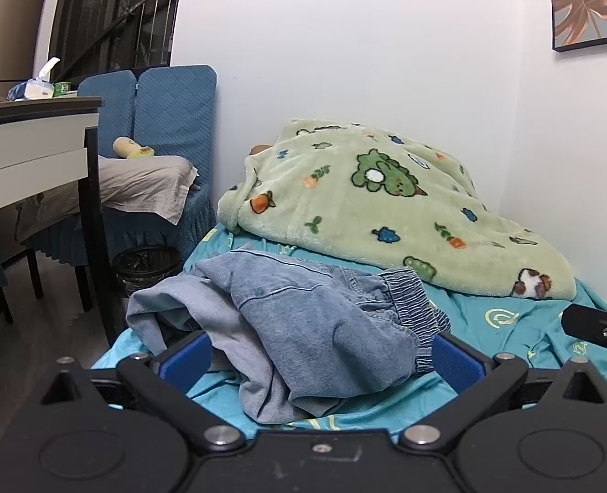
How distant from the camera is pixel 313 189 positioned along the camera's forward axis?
78.5 centimetres

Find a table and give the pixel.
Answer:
(18, 148)

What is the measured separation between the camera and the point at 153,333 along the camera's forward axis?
1.223ft

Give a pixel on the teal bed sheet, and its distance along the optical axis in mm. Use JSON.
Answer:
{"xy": [520, 321], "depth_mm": 530}

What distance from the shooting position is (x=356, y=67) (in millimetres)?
1165

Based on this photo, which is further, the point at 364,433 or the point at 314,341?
the point at 314,341

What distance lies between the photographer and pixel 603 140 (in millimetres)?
648

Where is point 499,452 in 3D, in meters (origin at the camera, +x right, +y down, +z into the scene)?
(0.036, 0.038, 0.047)

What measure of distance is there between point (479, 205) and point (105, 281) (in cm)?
105.1

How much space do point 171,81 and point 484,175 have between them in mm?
1332

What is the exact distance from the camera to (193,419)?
0.063 meters

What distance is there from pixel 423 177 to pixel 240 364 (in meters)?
0.728

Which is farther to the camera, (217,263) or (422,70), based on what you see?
(422,70)

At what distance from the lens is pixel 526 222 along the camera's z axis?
3.561 ft

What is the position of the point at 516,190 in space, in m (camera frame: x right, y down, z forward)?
(0.859, -0.236, 1.172)

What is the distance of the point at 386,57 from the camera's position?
1141 millimetres

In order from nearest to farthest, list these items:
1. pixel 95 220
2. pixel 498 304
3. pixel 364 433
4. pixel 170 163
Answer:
pixel 364 433
pixel 498 304
pixel 95 220
pixel 170 163

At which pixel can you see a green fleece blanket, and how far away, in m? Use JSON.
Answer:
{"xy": [387, 203], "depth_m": 0.758}

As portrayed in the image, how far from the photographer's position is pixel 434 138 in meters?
1.234

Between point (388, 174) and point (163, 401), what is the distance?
0.818 meters

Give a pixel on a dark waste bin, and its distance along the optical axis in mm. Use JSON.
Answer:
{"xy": [146, 262], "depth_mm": 965}
